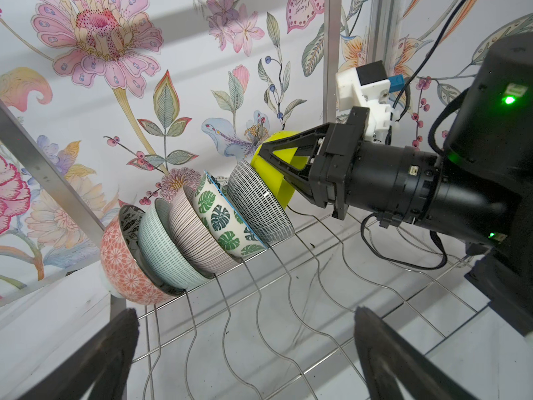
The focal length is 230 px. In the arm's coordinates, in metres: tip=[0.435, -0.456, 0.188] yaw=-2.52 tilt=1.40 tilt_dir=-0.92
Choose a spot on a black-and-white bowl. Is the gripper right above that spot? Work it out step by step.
Black-and-white bowl: pixel (259, 204)
Spot straight below the gripper: below the picture
Error right in the picture ≈ 0.006 m
Error up in the picture ≈ 0.147 m
Picture right, in the arm's axes = (cos(yaw), sin(yaw)) = (cos(-2.52), sin(-2.52)) = (-0.813, -0.582)
Picture up, in the arm's axes = (-sin(yaw), cos(yaw)) = (0.582, -0.813)
Move = error right · picture right + error up · picture up = 0.006 · (-0.813, -0.582) + 0.147 · (0.582, -0.813) = (0.081, -0.123) m
Target = tip + move = (0.435, -0.456) + (0.081, -0.123) = (0.516, -0.579) m
Length of the move = √(0.081² + (-0.123)²) = 0.147 m
Lined up (within 0.02 m)? 0.147 ≥ 0.02, so no
